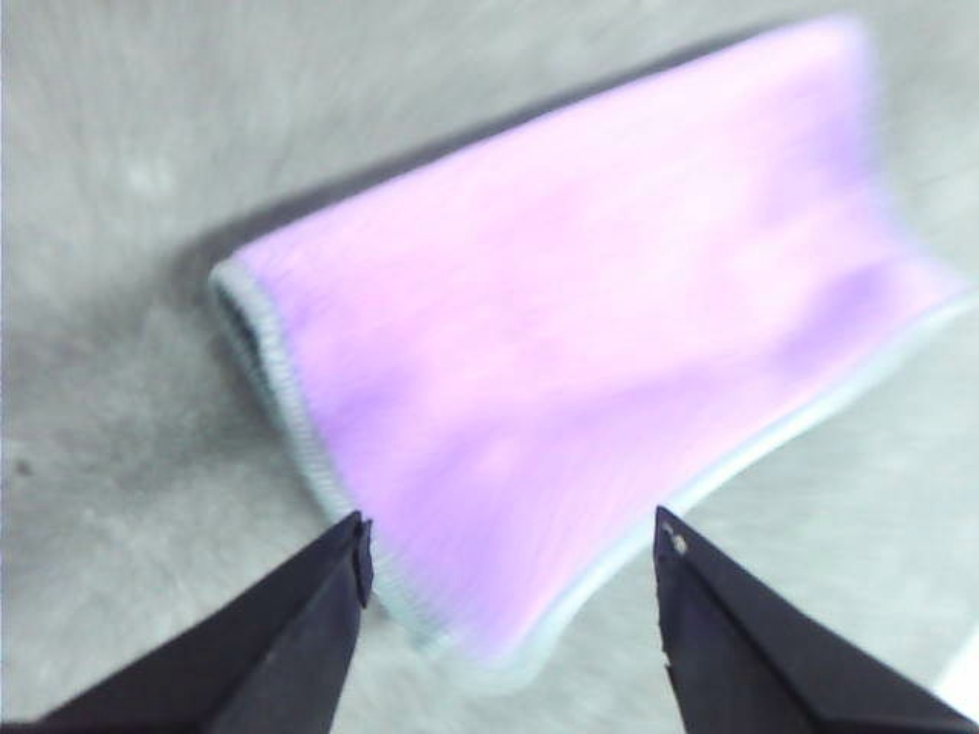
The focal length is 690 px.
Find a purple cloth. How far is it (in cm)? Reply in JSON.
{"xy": [528, 343], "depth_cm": 20.1}
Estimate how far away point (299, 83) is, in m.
0.18
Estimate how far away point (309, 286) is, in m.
0.16
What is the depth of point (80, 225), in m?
0.16
